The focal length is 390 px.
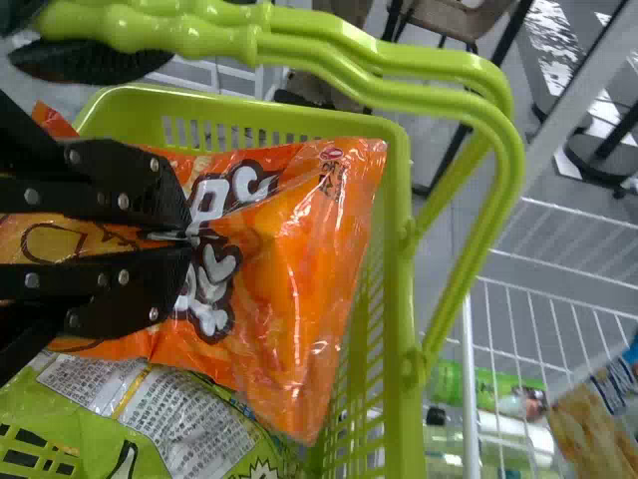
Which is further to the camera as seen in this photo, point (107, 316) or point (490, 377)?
point (490, 377)

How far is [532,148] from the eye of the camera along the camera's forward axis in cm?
31.4

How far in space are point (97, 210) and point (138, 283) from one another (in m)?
0.04

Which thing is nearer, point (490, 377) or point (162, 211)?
point (162, 211)

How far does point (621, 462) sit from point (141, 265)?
320 millimetres

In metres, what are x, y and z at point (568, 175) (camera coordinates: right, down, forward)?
(1.119, -0.284, 1.778)

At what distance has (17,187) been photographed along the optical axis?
4.02 inches

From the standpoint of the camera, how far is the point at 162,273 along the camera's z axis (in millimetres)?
161

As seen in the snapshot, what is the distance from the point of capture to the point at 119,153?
0.431ft

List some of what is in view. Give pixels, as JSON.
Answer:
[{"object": "green bag", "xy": [179, 420]}, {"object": "orange snack bag", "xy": [314, 230]}, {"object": "green basket", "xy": [402, 270]}]

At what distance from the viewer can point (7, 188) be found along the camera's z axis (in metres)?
0.10

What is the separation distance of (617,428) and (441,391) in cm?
31.2

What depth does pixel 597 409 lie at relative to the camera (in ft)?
0.94

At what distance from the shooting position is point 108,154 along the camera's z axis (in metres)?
0.13

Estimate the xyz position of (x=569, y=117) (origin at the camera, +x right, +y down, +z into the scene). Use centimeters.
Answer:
(18.0, -8.8, 28.4)

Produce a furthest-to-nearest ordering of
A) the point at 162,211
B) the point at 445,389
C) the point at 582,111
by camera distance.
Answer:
1. the point at 445,389
2. the point at 582,111
3. the point at 162,211

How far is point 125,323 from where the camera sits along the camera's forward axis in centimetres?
14.5

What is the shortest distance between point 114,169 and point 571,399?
14.01 inches
